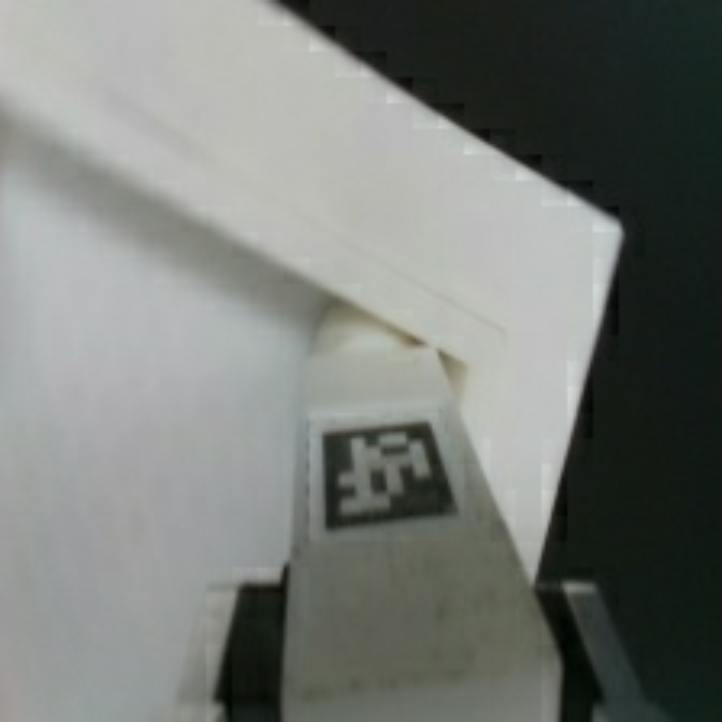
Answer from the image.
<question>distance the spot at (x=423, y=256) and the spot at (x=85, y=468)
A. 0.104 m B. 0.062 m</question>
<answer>A. 0.104 m</answer>
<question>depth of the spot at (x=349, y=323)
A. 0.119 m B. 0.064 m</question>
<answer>A. 0.119 m</answer>
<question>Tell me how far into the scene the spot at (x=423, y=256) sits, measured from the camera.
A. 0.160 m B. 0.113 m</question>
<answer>B. 0.113 m</answer>
